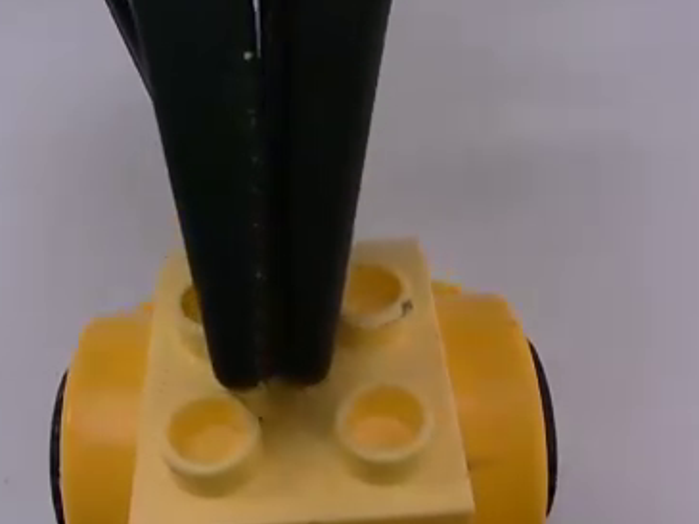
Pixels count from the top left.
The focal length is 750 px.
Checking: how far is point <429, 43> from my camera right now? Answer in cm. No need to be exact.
19 centimeters
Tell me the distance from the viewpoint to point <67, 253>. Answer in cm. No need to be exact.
14 centimeters
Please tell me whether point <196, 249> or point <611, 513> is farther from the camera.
point <611, 513>
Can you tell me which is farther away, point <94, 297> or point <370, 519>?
point <94, 297>
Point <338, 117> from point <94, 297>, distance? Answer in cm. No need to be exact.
9 centimeters
